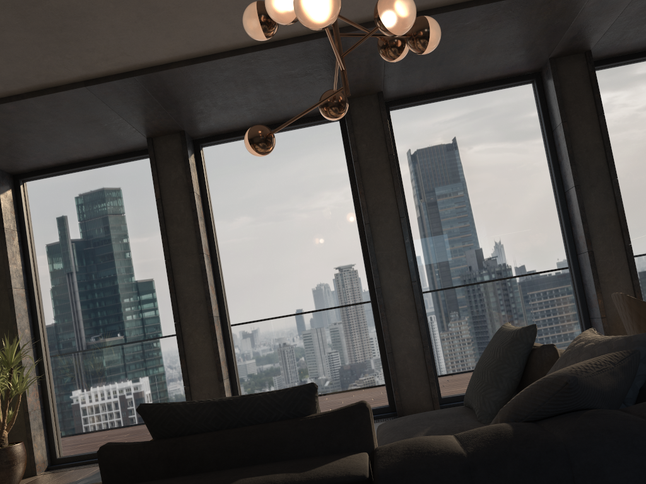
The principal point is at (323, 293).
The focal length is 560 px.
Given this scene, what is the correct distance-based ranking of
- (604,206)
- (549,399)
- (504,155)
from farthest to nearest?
(504,155) → (604,206) → (549,399)

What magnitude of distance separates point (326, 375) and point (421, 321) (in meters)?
1.07

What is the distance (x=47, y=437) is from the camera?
5.53m

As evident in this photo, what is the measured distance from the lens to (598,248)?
16.4ft

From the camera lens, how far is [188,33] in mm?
3813

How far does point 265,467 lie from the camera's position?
1.43 meters

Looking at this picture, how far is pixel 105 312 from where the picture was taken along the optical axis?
5602mm

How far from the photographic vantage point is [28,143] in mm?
5025

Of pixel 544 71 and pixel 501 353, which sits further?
pixel 544 71

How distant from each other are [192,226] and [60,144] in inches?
55.4

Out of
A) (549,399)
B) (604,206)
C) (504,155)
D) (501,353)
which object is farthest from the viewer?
(504,155)

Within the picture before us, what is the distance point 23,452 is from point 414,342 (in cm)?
355

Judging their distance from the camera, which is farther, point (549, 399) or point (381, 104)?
point (381, 104)

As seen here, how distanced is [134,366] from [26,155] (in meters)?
2.26

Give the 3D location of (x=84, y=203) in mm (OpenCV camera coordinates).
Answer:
(-2434, -916, 5679)

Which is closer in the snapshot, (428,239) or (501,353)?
(501,353)

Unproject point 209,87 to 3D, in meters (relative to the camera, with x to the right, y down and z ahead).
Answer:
(-0.93, -1.68, 4.55)

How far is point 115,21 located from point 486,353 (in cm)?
304

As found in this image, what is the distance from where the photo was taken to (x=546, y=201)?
5309mm

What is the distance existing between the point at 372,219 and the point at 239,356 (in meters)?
1.85

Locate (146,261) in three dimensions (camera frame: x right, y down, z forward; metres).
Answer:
(-1.77, -0.32, 5.60)

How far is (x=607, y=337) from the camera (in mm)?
1903

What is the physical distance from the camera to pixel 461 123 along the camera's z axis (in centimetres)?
541
